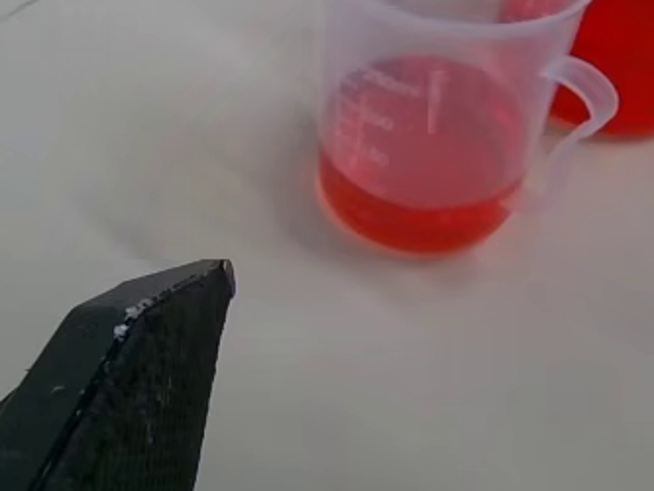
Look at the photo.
what depth is the surface at (93,480) at
(Unit: inches) 2.6 in
Camera distance of the surface at (356,77), in inches? 7.7 in
Determine whether the surface at (435,323) is positioned at a distance of less than 7 in from the camera. Answer yes or no. no
